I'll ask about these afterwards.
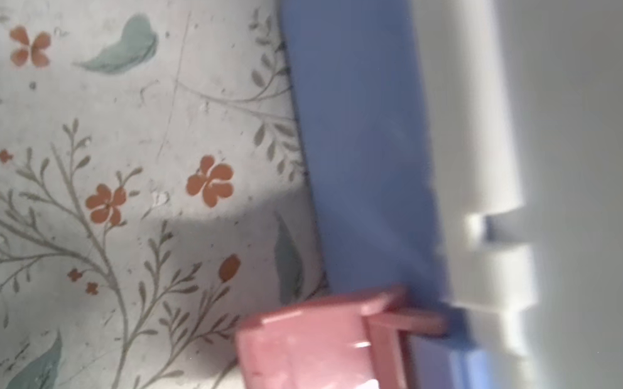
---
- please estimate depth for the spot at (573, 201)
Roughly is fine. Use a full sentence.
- Seen from the camera, the spot at (573, 201) lies at a depth of 85 mm.
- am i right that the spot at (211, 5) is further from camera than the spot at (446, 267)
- yes
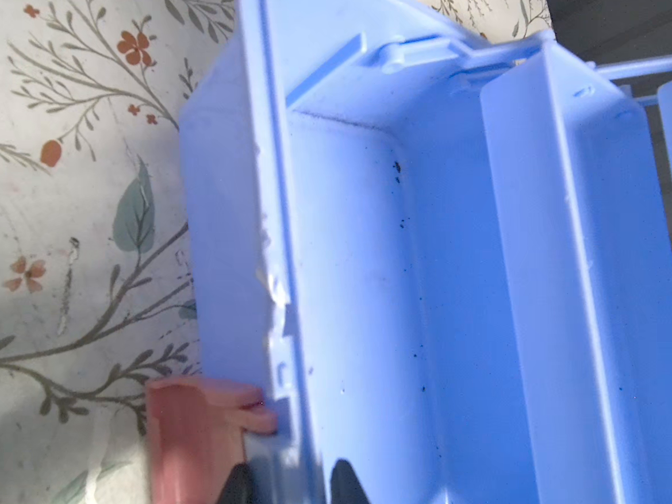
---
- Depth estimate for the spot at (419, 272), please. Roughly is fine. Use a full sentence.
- The picture puts the spot at (419, 272) at a depth of 209 mm.
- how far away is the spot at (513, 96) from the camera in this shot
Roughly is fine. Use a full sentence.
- Measured from the camera, the spot at (513, 96) is 142 mm away.
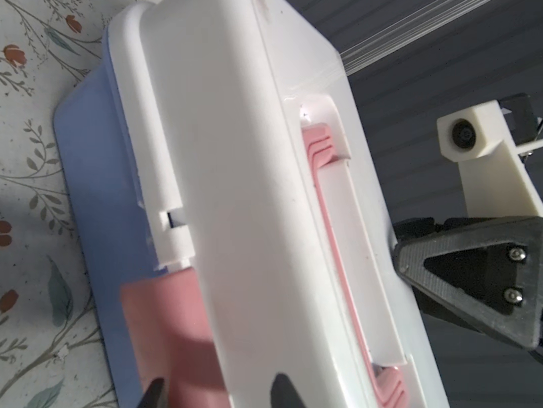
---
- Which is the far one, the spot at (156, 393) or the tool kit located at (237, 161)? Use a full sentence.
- From the camera's viewpoint, the farther of the spot at (156, 393) and the tool kit located at (237, 161) is the tool kit located at (237, 161).
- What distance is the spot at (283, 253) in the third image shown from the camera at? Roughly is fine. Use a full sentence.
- The spot at (283, 253) in the third image shown lies at roughly 114 mm from the camera.
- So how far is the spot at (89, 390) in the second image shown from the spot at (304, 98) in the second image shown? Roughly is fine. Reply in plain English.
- Straight-line distance, the spot at (89, 390) in the second image shown to the spot at (304, 98) in the second image shown: 128 mm.
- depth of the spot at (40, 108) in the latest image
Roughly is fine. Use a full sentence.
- The camera depth at the spot at (40, 108) in the latest image is 170 mm.
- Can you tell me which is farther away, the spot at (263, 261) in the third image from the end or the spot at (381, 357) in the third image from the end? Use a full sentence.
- Of the spot at (263, 261) in the third image from the end and the spot at (381, 357) in the third image from the end, the camera is farther from the spot at (263, 261) in the third image from the end.
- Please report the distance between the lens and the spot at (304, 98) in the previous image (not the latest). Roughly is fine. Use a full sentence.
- Along the camera's viewing axis, the spot at (304, 98) in the previous image (not the latest) is 160 mm out.
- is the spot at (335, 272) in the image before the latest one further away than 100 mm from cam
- yes
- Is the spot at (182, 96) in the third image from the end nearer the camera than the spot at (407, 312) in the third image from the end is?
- no
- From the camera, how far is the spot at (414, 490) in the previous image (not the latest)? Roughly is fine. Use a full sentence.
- The estimated depth of the spot at (414, 490) in the previous image (not the latest) from the camera is 188 mm.
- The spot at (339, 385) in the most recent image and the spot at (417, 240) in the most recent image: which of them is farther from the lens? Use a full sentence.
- Checking the spot at (339, 385) in the most recent image against the spot at (417, 240) in the most recent image, the farther from the camera turns out to be the spot at (417, 240) in the most recent image.
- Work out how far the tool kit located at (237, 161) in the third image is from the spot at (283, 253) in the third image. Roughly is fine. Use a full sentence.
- The 3D distance between the tool kit located at (237, 161) in the third image and the spot at (283, 253) in the third image comes to 33 mm.
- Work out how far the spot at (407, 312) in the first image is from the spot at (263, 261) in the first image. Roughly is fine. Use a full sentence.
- The spot at (263, 261) in the first image lies at a distance from the spot at (407, 312) in the first image of about 55 mm.
